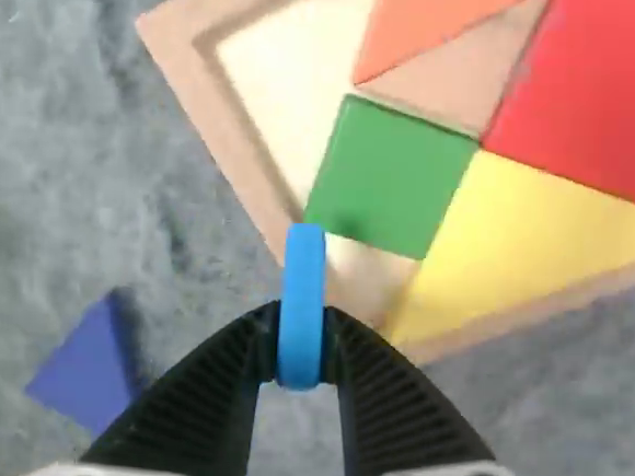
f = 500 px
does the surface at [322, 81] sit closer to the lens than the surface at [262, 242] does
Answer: yes
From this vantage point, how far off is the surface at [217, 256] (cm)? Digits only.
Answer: 15.5
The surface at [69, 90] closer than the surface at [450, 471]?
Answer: no
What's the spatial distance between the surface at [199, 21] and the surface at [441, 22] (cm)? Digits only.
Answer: 5.9
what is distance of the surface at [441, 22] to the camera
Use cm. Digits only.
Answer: 12.4
